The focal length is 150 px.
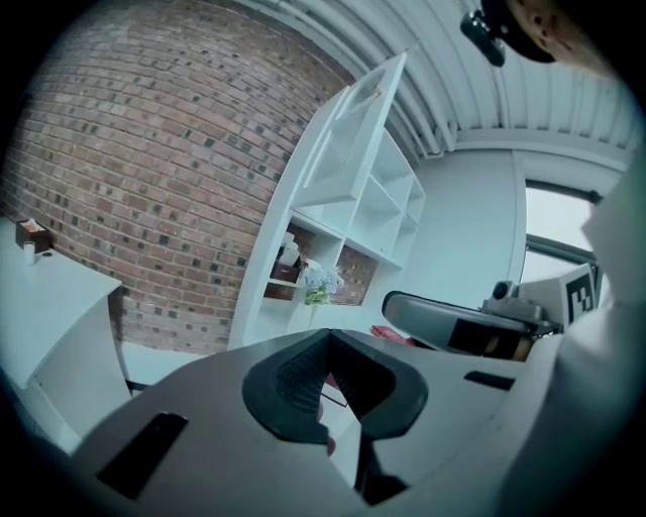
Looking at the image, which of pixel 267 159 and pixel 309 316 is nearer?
pixel 309 316

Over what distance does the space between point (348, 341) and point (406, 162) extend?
1.110 m

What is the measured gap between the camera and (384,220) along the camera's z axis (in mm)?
987

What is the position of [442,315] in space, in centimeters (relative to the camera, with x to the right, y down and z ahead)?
(7.4, 3.8, 7.9)

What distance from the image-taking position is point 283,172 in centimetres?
72.0

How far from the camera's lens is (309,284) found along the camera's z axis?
46.4cm

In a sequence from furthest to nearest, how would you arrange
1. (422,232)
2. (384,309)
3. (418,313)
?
(422,232), (384,309), (418,313)

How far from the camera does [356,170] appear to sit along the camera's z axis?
25.8 centimetres

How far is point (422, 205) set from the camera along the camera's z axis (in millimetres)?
1093

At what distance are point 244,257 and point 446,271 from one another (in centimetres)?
144.4

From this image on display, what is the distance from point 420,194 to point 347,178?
1.133m

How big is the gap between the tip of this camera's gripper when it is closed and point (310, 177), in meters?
0.488

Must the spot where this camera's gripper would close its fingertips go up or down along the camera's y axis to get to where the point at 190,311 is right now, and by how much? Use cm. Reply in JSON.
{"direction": "down", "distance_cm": 22.4}

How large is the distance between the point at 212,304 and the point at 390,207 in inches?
45.49

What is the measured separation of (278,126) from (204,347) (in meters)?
1.280

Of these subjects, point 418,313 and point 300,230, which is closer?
point 418,313

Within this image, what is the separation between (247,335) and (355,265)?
92.2 cm

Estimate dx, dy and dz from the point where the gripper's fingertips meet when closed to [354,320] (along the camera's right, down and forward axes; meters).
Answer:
(0.229, 0.471, 1.065)

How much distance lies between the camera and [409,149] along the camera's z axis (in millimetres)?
1337

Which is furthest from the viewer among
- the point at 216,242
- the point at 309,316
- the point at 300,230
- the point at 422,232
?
the point at 422,232

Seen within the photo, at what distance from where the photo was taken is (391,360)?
0.062 m

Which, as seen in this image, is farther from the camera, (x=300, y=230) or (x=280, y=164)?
(x=300, y=230)

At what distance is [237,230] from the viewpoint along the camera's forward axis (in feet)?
2.184

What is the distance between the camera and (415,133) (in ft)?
3.560

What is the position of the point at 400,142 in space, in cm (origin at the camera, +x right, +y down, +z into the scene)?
(74.3, -113.4, 122.4)

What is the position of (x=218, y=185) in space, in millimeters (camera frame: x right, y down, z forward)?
(-480, -319, 565)

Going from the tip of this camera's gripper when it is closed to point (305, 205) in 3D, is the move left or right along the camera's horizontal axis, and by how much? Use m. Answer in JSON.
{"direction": "left", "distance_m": 0.064}
